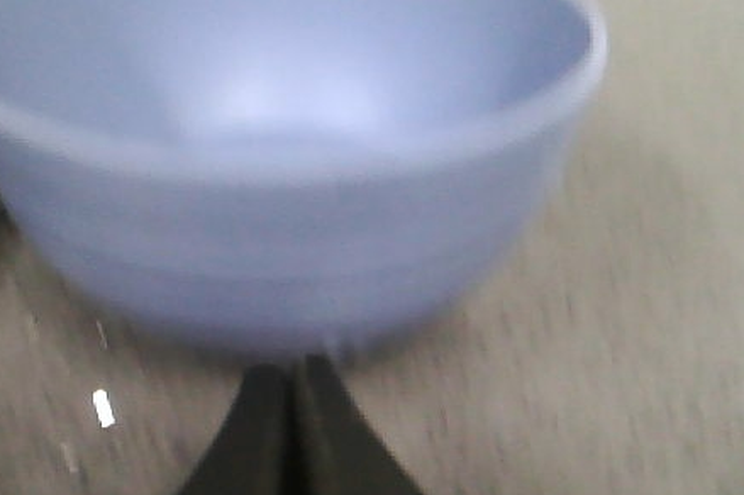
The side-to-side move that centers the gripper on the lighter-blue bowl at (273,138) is 0.2 inches to the left.
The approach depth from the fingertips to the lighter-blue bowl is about 6.6 inches.
